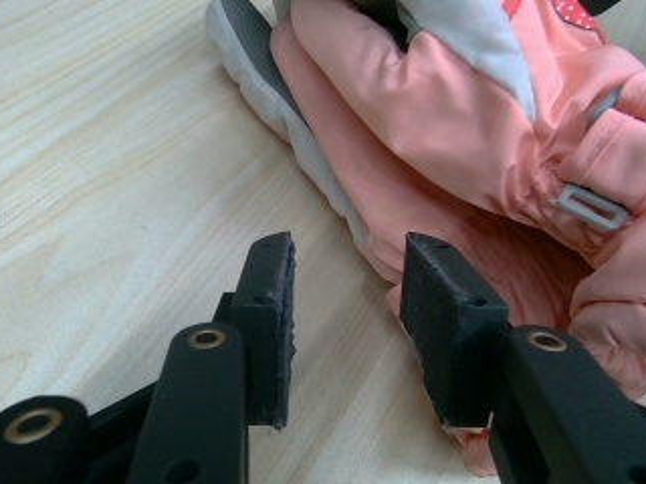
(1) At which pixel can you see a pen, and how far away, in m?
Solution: Not visible.
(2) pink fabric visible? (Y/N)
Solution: Y.
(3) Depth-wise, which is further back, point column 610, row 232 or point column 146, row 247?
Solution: point column 146, row 247
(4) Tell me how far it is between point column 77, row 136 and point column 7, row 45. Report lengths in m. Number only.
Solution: 0.058
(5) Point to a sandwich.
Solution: Not found.
